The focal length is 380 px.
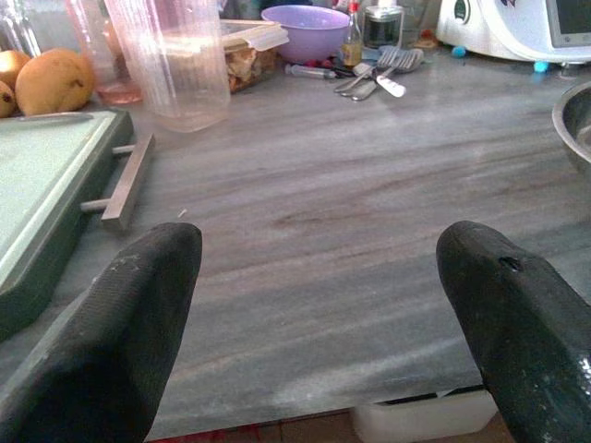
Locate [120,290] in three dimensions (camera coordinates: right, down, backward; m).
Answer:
(-0.031, 0.012, -0.065)

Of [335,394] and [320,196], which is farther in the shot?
[320,196]

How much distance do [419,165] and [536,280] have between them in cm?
25.0

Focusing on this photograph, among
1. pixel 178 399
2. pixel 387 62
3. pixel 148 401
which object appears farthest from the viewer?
pixel 387 62

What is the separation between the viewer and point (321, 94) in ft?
1.51

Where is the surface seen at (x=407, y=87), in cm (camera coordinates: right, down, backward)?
(13.6, -16.7, -47.1)

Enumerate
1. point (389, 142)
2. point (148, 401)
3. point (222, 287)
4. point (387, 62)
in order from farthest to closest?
point (387, 62) → point (389, 142) → point (222, 287) → point (148, 401)

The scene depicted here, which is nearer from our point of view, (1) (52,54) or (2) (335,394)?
(2) (335,394)

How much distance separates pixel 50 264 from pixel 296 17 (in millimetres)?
543

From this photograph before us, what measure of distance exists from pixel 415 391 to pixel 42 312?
0.618 feet

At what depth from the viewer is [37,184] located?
266 millimetres

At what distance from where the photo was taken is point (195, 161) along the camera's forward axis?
1.080 feet

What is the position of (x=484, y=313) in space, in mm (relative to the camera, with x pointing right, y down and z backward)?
(38, 19, -78)

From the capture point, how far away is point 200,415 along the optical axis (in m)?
0.15

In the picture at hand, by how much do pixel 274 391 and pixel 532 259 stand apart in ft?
0.40

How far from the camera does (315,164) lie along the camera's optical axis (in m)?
0.32

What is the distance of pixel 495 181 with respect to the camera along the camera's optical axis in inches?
11.08

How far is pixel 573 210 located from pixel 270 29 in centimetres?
38.8

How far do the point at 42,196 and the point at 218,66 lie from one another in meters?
0.21

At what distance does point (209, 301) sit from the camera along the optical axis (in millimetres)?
197

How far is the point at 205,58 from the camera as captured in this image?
36.4 centimetres

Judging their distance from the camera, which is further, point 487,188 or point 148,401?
point 487,188

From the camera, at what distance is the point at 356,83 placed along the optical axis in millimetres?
488
